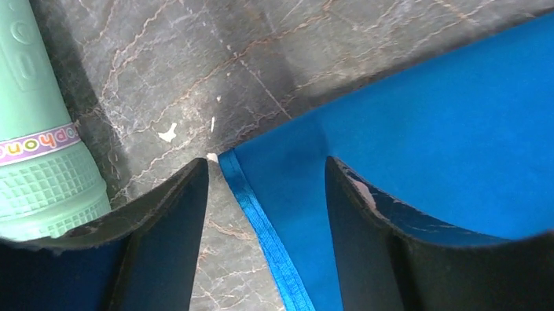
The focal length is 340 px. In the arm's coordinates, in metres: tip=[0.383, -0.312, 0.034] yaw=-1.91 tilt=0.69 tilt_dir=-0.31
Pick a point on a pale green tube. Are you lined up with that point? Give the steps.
Pale green tube: at (45, 188)
Spot straight below the gripper: (265, 156)
Error right in the image ~ -0.088 m
Error up in the image ~ -0.004 m
Image right, in the arm's axes = (cos(yaw), sin(yaw)) = (cos(-1.91), sin(-1.91)) = (-0.333, -0.943)
Image up, in the arm's axes = (-sin(yaw), cos(yaw)) = (0.943, -0.333)
Move = error right * image right + error up * image up = -0.088 * (-0.333, -0.943) + (-0.004) * (0.943, -0.333) = (0.026, 0.084) m
New position = tip + move = (0.383, -0.312) + (0.026, 0.084) = (0.409, -0.228) m
Length of the move = sqrt(0.026**2 + 0.084**2) = 0.088 m
Lined up (within 0.02 m)? 0.088 >= 0.02, so no
